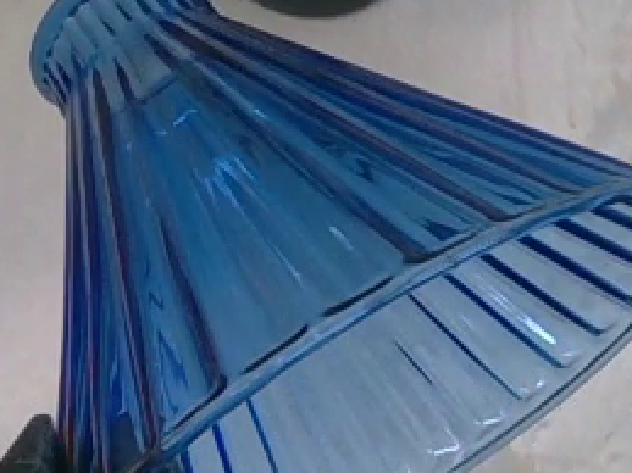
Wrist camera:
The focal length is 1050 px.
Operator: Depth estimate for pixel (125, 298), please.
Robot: 124 mm
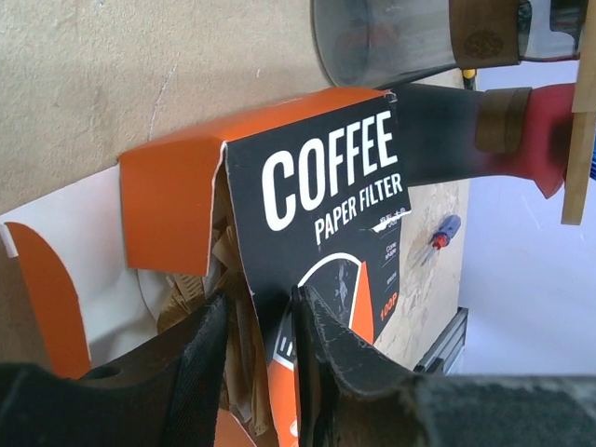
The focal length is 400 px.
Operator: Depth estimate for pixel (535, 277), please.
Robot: 689 mm
